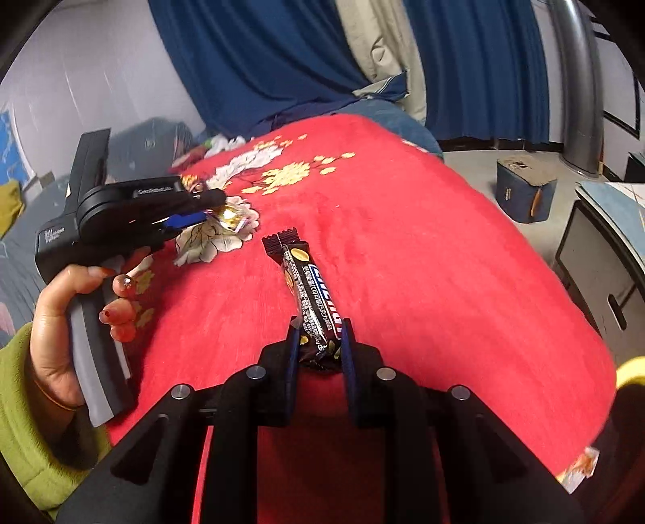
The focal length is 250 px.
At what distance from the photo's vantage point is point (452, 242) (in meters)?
0.155

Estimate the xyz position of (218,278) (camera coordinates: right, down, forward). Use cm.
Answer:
(-8.5, 1.2, 19.4)

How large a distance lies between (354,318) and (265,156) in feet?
1.254

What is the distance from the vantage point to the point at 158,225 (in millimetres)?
200

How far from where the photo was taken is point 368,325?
13.0 cm

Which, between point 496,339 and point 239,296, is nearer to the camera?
point 496,339

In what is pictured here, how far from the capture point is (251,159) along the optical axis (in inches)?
16.87

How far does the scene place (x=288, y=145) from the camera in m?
0.423

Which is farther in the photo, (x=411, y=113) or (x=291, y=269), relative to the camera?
(x=411, y=113)

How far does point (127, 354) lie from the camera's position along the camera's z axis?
0.154 metres

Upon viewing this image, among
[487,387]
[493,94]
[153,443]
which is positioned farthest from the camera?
[493,94]

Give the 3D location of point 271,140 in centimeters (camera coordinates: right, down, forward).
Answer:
(-10.9, -27.5, 49.1)

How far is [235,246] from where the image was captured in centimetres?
22.4

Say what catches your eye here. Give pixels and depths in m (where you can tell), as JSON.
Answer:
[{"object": "small dark blue box", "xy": [524, 190], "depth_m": 0.766}, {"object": "shiny wrapper", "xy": [232, 216], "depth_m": 0.227}, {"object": "dark chocolate bar wrapper", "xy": [311, 290], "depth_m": 0.118}, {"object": "green sleeve", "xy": [24, 423]}]

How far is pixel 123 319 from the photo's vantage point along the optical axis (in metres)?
0.127

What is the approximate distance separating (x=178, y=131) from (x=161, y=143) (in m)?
0.198

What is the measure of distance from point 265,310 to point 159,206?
11.2 centimetres

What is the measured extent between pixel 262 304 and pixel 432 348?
10.9 cm
